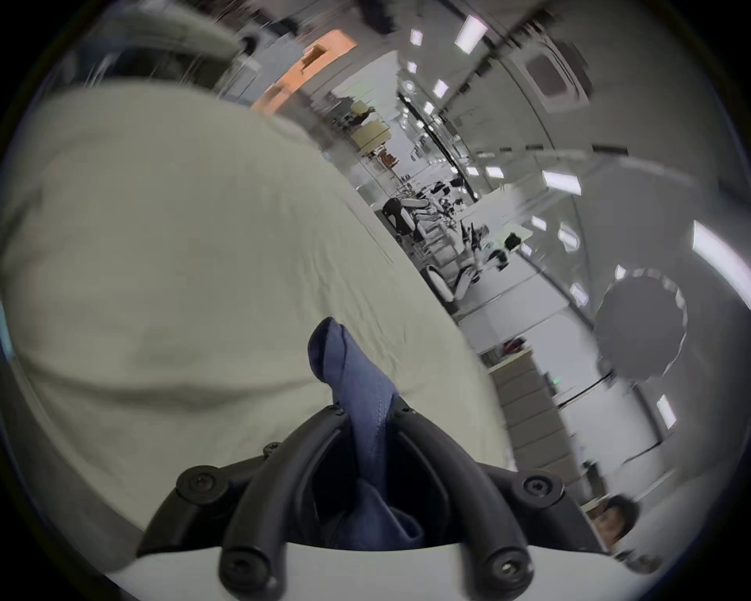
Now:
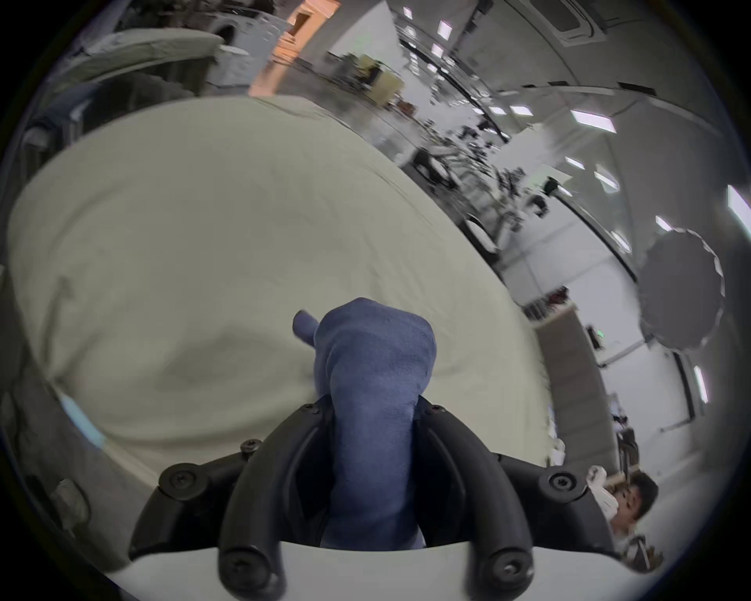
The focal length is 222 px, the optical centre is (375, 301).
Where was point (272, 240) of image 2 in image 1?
[233, 227]
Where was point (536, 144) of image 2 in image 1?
[504, 203]
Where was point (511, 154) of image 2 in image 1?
[478, 212]
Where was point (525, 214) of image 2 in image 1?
[486, 267]
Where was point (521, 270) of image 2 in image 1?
[478, 320]
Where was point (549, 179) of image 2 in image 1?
[513, 235]
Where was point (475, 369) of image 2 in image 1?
[426, 398]
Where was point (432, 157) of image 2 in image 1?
[403, 208]
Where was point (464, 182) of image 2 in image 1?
[430, 235]
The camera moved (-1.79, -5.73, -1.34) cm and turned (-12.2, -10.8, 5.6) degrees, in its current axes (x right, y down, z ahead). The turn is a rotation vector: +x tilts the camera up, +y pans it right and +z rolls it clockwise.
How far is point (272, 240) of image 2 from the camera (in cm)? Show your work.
Same point in image 1: (233, 227)
Lens distortion: too large to triangulate
Estimated depth ≈ 27.6 cm
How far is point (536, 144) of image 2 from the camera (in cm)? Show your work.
Same point in image 1: (504, 203)
Lens distortion: too large to triangulate
Estimated depth ≈ 382.3 cm
